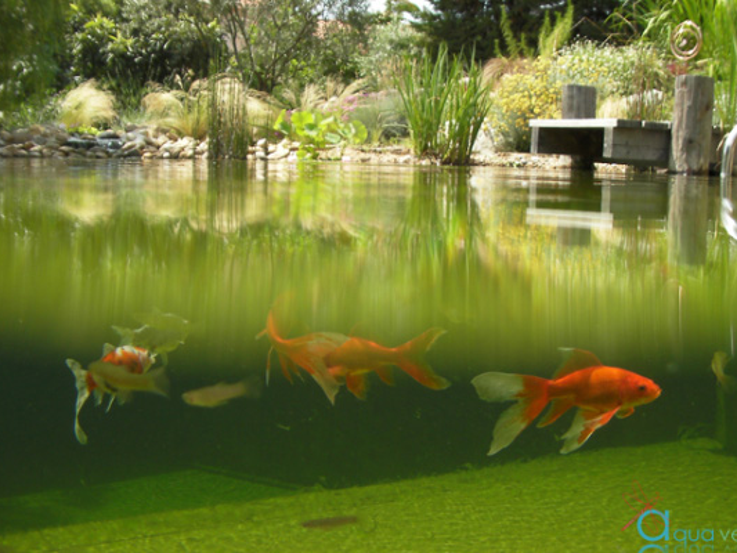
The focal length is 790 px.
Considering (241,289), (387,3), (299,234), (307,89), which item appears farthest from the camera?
(387,3)

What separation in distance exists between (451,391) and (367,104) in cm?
1136

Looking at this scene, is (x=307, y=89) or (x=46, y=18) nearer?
(x=46, y=18)

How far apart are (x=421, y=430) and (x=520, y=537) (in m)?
0.20

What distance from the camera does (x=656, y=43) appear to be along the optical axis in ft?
34.3

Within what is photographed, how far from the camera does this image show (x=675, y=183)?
5.24 meters

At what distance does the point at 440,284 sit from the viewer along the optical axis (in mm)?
1426

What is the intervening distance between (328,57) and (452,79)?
952cm

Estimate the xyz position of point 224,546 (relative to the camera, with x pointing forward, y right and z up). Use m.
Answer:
(0.57, -0.10, -0.20)

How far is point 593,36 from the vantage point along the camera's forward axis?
16.8 metres

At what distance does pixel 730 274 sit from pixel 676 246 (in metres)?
0.43

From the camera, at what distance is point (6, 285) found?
1.34 metres

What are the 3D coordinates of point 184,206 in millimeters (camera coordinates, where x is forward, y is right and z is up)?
(2850, -662, 252)

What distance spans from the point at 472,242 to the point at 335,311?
932mm

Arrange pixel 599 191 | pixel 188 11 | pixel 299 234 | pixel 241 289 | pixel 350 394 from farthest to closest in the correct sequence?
pixel 188 11 → pixel 599 191 → pixel 299 234 → pixel 241 289 → pixel 350 394

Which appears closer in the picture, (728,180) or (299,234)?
(299,234)

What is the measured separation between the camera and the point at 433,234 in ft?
7.14

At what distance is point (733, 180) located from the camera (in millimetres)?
5782

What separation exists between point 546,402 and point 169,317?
1.89 ft

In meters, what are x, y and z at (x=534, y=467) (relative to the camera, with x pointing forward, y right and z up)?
(0.72, 0.15, -0.18)

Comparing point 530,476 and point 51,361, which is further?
point 51,361

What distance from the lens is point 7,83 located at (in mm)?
3583

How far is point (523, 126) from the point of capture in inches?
388
